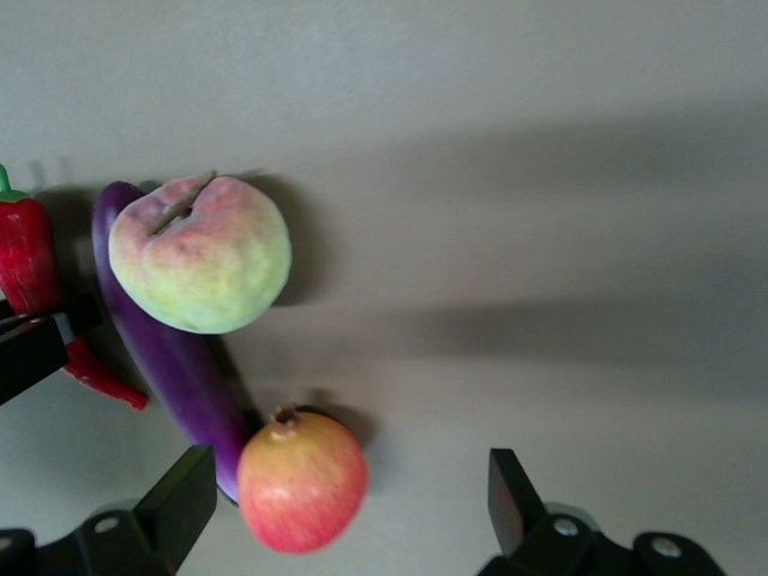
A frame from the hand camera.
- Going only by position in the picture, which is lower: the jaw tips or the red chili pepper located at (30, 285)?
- the jaw tips
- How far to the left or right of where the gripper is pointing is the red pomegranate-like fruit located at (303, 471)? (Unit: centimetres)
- left 3.4 cm
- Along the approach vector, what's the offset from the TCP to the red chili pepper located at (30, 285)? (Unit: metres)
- about 0.116 m
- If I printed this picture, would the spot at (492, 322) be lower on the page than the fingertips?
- no
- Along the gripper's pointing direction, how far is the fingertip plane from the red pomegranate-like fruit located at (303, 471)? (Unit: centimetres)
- about 8.2 cm
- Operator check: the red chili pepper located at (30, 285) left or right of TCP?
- left
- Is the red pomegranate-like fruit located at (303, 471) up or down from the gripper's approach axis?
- down
